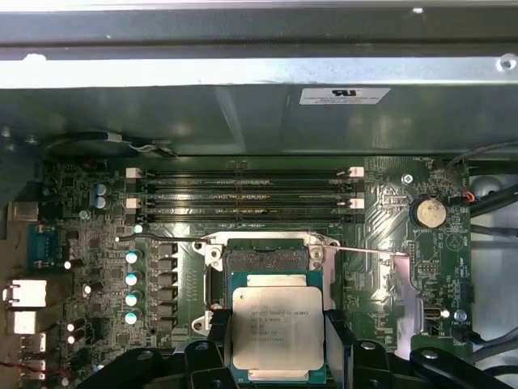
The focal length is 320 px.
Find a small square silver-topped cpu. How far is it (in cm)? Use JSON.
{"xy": [278, 320], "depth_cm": 15.2}
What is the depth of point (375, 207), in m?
0.224
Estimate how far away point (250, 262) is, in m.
0.221
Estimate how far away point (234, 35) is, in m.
0.078
